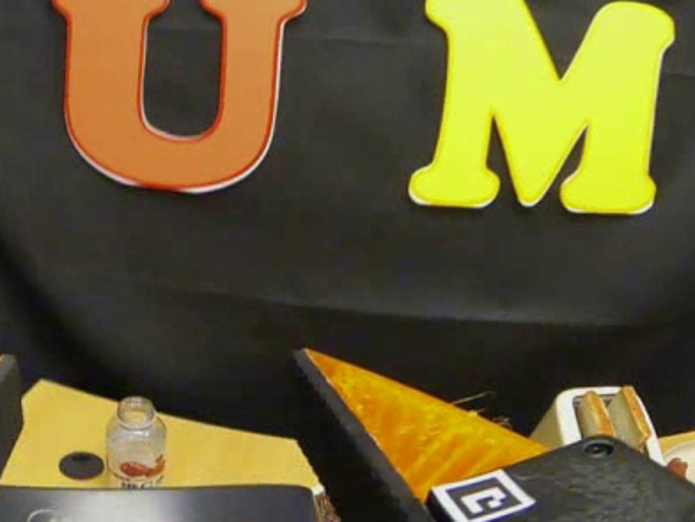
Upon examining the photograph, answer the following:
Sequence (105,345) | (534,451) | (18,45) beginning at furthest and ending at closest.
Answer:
(105,345)
(18,45)
(534,451)

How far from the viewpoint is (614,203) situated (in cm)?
66.0

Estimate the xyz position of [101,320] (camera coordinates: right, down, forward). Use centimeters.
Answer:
(-31.7, 10.2, 70.9)

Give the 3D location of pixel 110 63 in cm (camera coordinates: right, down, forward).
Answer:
(-28.3, -26.8, 60.1)

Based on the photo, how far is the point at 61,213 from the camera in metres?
0.676

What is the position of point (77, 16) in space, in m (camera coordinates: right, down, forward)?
(-0.322, -0.333, 0.569)

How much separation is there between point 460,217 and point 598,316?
0.882 ft

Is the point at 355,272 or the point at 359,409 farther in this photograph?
the point at 355,272

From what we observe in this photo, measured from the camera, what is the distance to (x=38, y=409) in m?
0.612

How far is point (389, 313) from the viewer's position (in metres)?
0.704

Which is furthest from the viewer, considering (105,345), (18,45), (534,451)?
(105,345)

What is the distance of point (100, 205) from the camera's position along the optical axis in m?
0.675

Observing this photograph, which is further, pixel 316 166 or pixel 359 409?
pixel 316 166

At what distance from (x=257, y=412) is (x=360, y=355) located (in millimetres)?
171

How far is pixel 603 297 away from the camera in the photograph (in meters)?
0.713

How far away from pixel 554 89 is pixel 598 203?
16.6cm

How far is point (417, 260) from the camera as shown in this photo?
26.99 inches

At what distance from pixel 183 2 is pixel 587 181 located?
54.9 centimetres

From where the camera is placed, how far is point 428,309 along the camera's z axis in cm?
70.6

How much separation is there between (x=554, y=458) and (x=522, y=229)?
605 millimetres

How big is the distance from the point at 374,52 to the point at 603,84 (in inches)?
11.29

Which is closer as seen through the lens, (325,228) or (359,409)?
(359,409)

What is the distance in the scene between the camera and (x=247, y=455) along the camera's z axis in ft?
2.063
